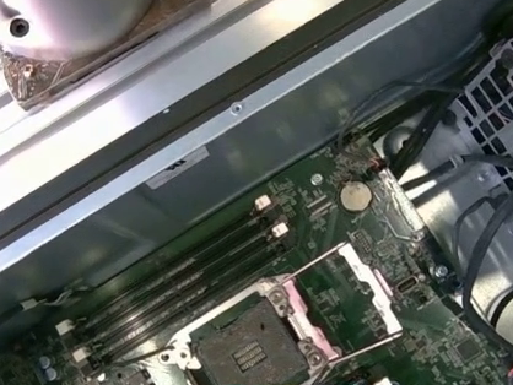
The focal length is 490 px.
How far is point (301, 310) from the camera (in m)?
0.306
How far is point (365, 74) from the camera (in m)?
0.225
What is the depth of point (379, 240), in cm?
31.9
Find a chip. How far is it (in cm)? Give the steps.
Position in the image: (249, 353)
Edge pixels: (212, 383), (290, 334)
Size in the image = sqrt((290 - 212)^2 + (383 - 334)^2) = 92 px
Physical size ≈ 5.9 cm
Distance = focal length * physical size / size in the image = 490 * 5.9 / 92 = 31.4 cm
